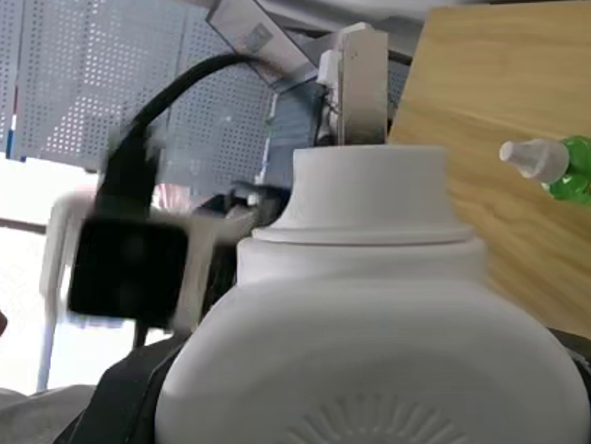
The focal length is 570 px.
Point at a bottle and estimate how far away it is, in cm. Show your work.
Pixel: (575, 168)
Edge pixels: (552, 196), (564, 140)
Size in the image = √((564 - 552)² + (196 - 140)²) = 57 px
Physical size ≈ 3.8 cm
Distance = focal length · physical size / size in the image = 570 · 3.8 / 57 = 38.0 cm
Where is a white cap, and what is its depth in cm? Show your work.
Pixel: (541, 158)
Edge pixels: (503, 161), (568, 161)
Size in the image = 568 - 503 = 65 px
Physical size ≈ 4.1 cm
Distance = focal length · physical size / size in the image = 570 · 4.1 / 65 = 36.0 cm
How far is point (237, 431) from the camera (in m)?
0.07
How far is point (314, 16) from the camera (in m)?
1.08
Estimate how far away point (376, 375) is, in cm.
6.9
